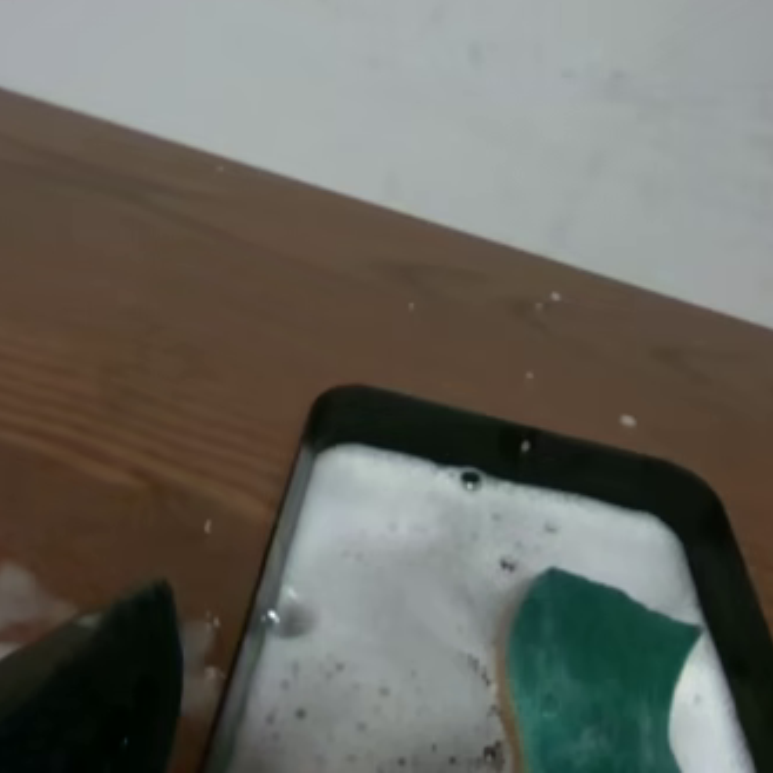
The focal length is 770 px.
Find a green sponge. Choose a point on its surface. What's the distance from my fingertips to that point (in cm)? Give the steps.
Where the fingertips would meet: pixel (485, 621), depth ≈ 9.5 cm
Green sponge: pixel (593, 659), depth ≈ 26.0 cm
Forward = object depth - fingertip depth = 26.0 - 9.5 = 16.5 cm
Right of the fingertips ≈ 3.5 cm
Down from the fingertips ≈ 7.1 cm
Straight-line distance = √(forward² + right² + down²) = √(16.5² + 3.5² + 7.1²) = 18.3 cm
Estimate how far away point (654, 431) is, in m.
0.455
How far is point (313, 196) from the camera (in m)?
0.580
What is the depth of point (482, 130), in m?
0.570
